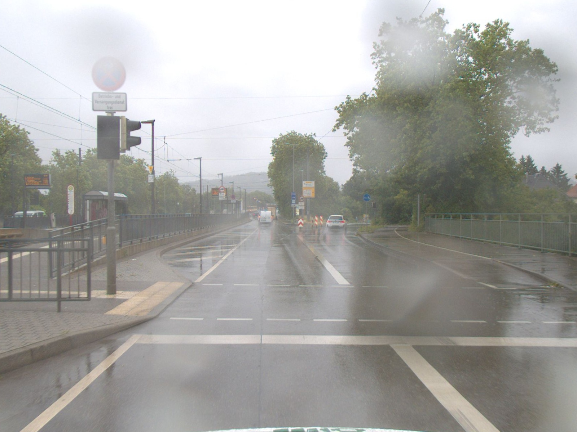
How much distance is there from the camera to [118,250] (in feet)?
56.8

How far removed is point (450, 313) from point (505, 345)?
206 cm

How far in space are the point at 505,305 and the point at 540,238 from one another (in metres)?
12.0

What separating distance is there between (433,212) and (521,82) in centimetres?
1012

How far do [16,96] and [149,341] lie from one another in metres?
5.24

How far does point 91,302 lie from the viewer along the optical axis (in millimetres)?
9436

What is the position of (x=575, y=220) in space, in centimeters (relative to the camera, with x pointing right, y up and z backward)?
(916, -14, -1856)

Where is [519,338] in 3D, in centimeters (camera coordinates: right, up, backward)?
(291, -148, -736)

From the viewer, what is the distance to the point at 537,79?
36.2 m

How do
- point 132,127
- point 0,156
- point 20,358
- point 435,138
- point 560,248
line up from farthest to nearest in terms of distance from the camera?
point 0,156 → point 435,138 → point 560,248 → point 132,127 → point 20,358

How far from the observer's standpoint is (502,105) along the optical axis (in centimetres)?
4105

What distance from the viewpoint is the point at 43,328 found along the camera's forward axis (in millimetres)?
6973

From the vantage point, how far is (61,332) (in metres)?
6.78

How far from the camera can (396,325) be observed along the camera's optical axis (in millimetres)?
8120

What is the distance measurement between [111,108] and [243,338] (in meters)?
5.22

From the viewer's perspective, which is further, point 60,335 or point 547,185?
point 547,185

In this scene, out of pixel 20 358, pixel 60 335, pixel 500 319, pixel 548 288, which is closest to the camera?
pixel 20 358

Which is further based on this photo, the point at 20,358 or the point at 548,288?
the point at 548,288

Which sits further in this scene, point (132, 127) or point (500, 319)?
point (132, 127)

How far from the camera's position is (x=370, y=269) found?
4721 centimetres

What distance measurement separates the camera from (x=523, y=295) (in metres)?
11.5

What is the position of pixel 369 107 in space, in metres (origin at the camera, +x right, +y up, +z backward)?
(5.47, 7.06, -39.41)

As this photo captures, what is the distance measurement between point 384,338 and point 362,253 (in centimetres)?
4011
